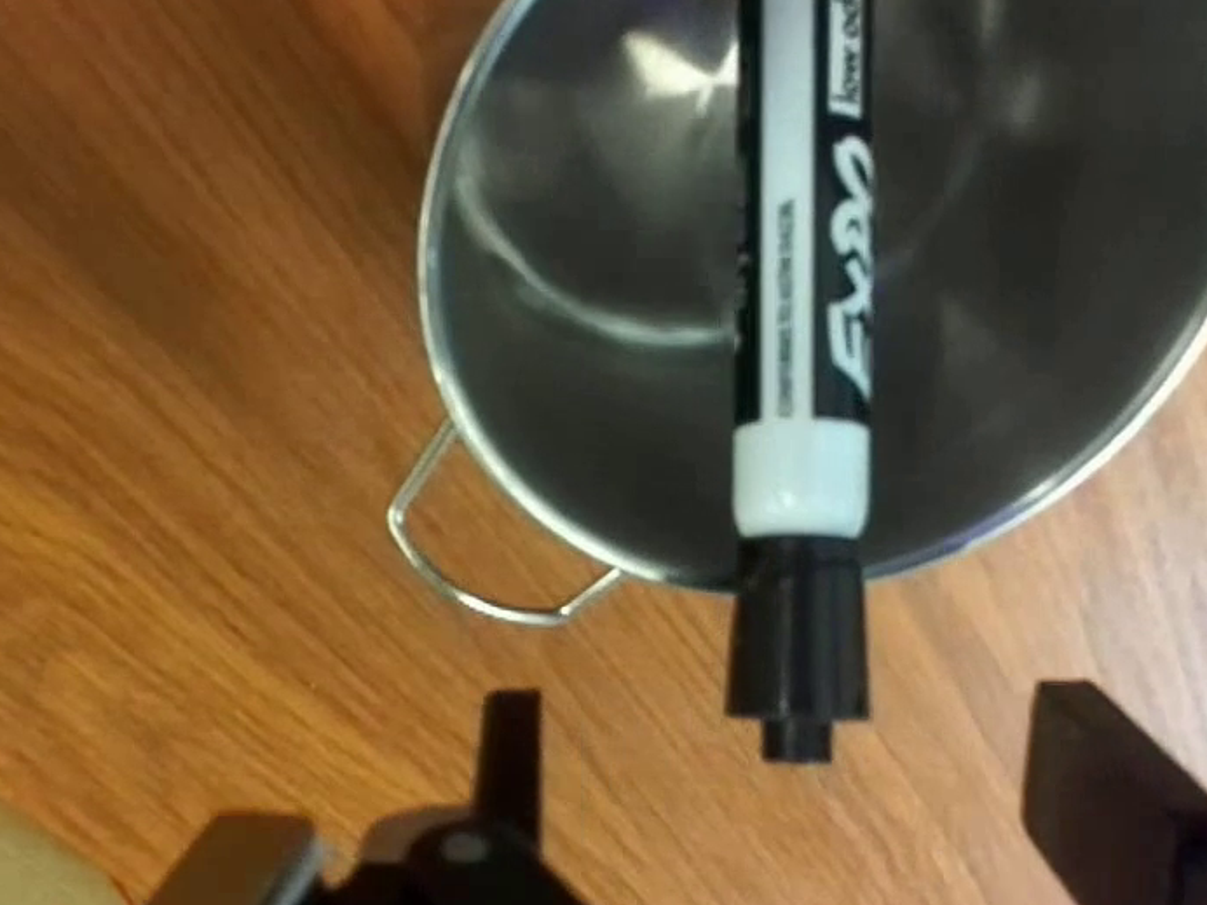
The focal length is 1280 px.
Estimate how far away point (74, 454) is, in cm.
22.8
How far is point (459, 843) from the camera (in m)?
0.12
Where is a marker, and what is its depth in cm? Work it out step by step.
Pixel: (785, 95)
Edges: (739, 369), (871, 371)
Size in pixels = sqrt((871 - 739)^2 + (371 - 369)^2) = 132 px
Actual size: about 1.5 cm
Depth = focal length * actual size / size in pixels = 1280 * 1.5 / 132 = 14.5 cm
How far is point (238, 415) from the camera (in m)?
0.23
